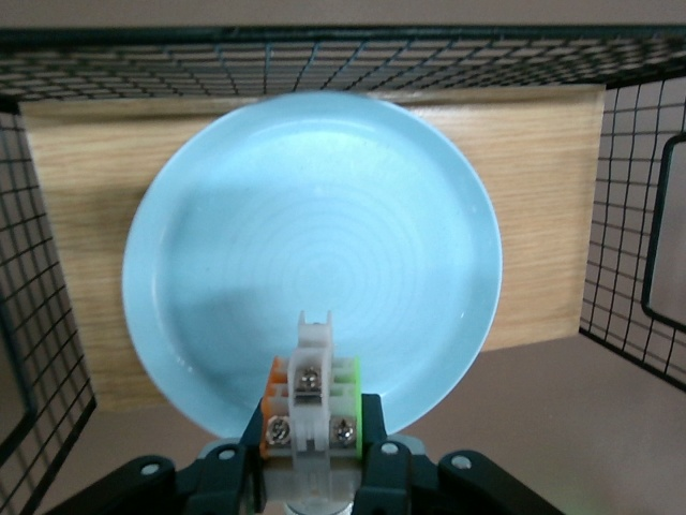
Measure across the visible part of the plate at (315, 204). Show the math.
Real span ≈ 18.4 cm
Edges: (124, 268), (501, 258)
Span in the image = √((501 - 124)² + (268 - 258)²) = 377 px
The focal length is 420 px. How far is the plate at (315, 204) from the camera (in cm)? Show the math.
Depth = focal length · real span / span in the image = 420 · 18.4 / 377 = 20.5 cm
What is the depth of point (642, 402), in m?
0.670
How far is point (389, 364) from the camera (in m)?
0.239
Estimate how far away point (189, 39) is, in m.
0.102
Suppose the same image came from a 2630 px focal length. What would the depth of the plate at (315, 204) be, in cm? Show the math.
Depth = focal length · real span / span in the image = 2630 · 18.4 / 377 = 128.4 cm
